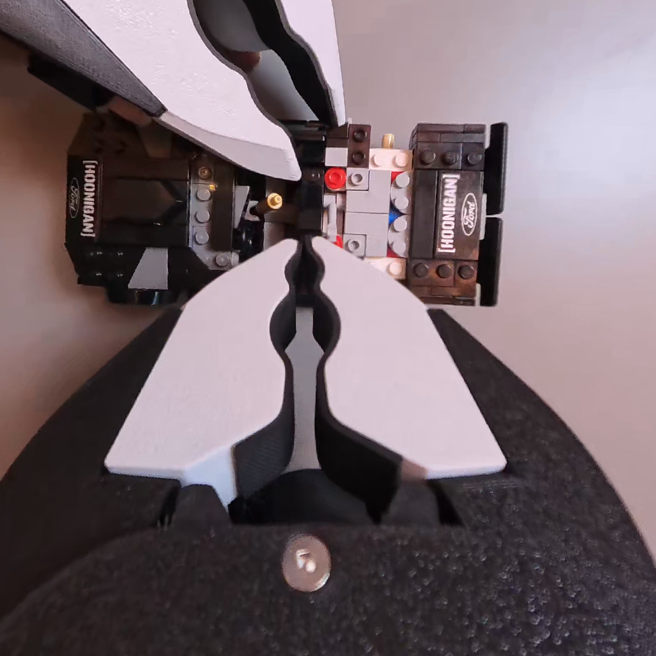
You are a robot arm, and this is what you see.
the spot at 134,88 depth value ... 10 centimetres
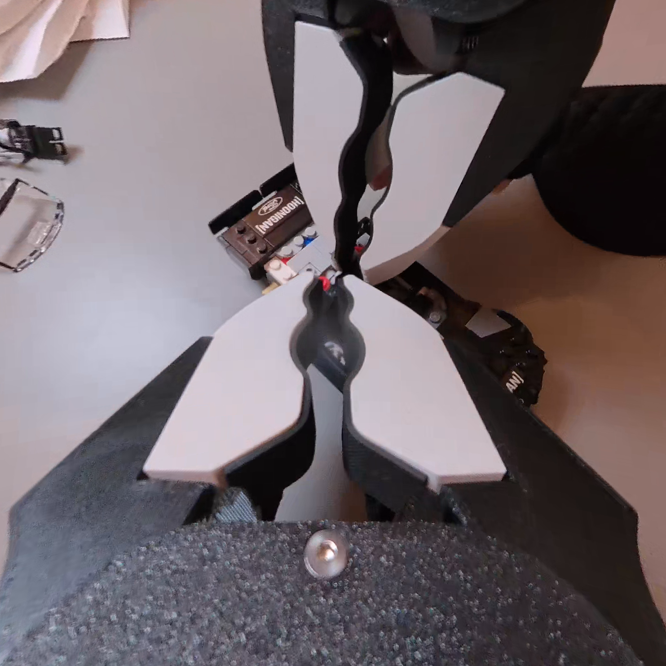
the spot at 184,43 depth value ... 26 centimetres
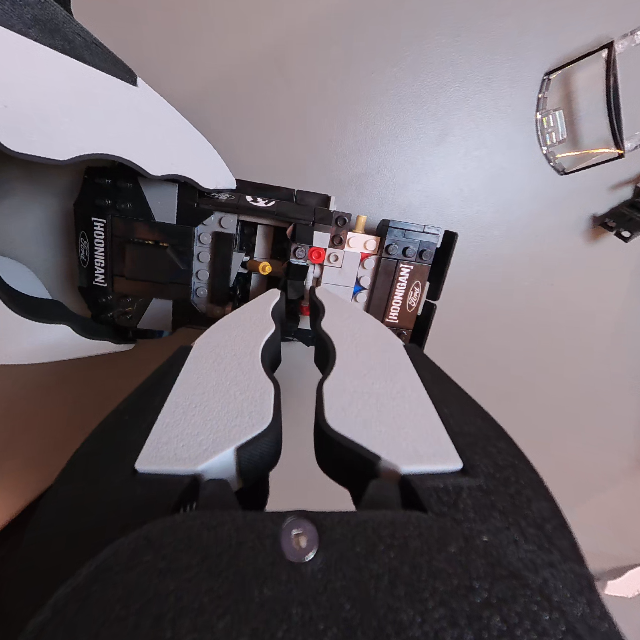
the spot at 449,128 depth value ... 16 centimetres
